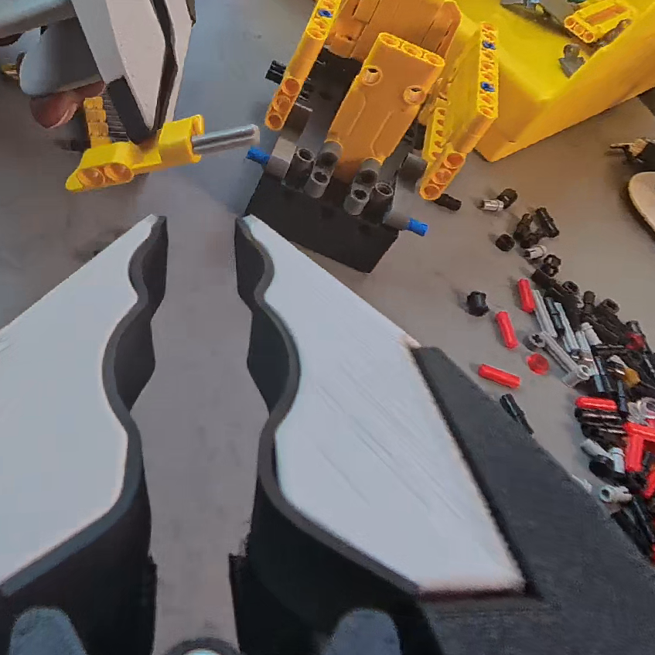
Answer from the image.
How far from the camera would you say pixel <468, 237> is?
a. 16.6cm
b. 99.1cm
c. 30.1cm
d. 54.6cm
c. 30.1cm

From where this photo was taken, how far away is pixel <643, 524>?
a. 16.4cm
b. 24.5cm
b. 24.5cm

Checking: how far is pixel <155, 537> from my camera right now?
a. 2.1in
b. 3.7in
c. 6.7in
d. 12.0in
c. 6.7in

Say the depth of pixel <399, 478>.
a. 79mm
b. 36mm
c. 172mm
a. 79mm

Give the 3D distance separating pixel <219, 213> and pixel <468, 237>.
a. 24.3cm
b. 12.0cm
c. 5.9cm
b. 12.0cm

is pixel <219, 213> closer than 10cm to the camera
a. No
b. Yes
a. No

